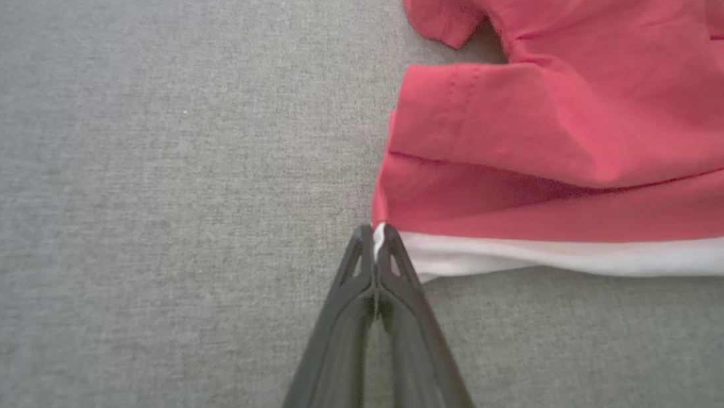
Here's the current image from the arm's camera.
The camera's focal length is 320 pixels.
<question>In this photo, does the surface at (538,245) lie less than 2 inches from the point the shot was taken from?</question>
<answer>No</answer>
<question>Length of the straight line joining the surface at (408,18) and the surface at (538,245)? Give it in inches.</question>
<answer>5.4 inches</answer>
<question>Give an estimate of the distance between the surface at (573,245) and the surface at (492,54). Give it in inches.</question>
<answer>4.3 inches</answer>
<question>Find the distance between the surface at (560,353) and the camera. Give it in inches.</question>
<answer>4.1 inches</answer>
